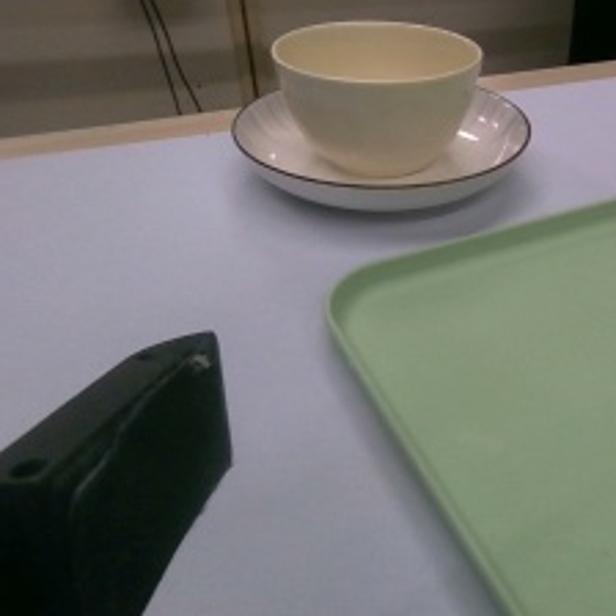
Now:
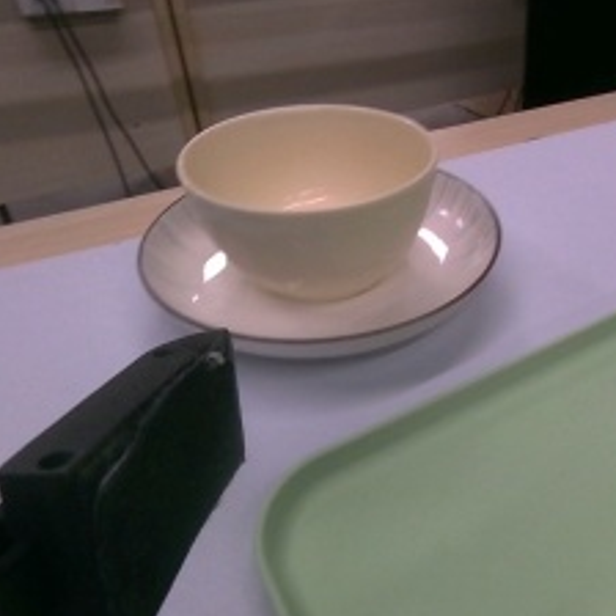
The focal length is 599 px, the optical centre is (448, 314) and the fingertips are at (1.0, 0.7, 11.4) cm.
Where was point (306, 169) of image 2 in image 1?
[372, 62]
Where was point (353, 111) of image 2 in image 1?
[412, 27]
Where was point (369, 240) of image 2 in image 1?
[421, 120]
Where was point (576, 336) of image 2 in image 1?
[587, 207]
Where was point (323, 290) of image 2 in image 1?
[378, 165]
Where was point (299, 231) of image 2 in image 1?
[366, 99]
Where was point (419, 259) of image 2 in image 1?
[458, 152]
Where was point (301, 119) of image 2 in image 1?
[369, 31]
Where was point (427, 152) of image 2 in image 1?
[473, 54]
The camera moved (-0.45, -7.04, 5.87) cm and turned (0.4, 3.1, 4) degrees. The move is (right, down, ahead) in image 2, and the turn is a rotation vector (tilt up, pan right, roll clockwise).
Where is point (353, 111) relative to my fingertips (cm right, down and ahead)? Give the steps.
Same point in image 1: (412, 27)
Lens distortion: small
Corrected for the turn = (412, 27) rotated by (-0.4, -3.1, -4) degrees = (360, 35)
Parallax in y = 35 - 111 = -76 px
Pixels from centre = 35 - 314 = -279 px
Depth = (focal length * move down - pixels from centre * move ahead) / parallax = (599 * (-7.04) - (-279) * 5.87) / (-76) = (-4216.96 - (-1637.73)) / (-76) = -2579.23 / (-76) = 33.9 cm
Right of the camera = (x - centre x) * depth / focal length = (353 - 448) * 33.9 / 599 = -5.4 cm
Down from the camera = (y - centre y) * depth / focal length = (111 - 314) * 33.9 / 599 = -11.5 cm
From the fingertips = (right, down, depth) - fingertips = (-5.4, -11.5, 33.9) - (1.0, 0.7, 11.4) = (-6.4, -12.2, 22.5) cm
Would closing now pinch that exact spot? no
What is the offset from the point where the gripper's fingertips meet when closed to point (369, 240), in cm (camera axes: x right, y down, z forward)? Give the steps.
Same point in image 1: (421, 120)
Lens distortion: small
Corrected for the turn = (421, 120) rotated by (-0.4, -3.1, -4) degrees = (375, 127)
Parallax in y = 127 - 240 = -113 px
Pixels from centre = 127 - 314 = -187 px
Depth = (focal length * move down - pixels from centre * move ahead) / parallax = (599 * (-7.04) - (-187) * 5.87) / (-113) = (-4216.96 - (-1097.69)) / (-113) = -3119.27 / (-113) = 27.6 cm
Right of the camera = (x - centre x) * depth / focal length = (369 - 448) * 27.6 / 599 = -3.6 cm
Down from the camera = (y - centre y) * depth / focal length = (240 - 314) * 27.6 / 599 = -3.4 cm
From the fingertips = (right, down, depth) - fingertips = (-3.6, -3.4, 27.6) - (1.0, 0.7, 11.4) = (-4.6, -4.1, 16.2) cm
Would closing now pinch that exact spot? no
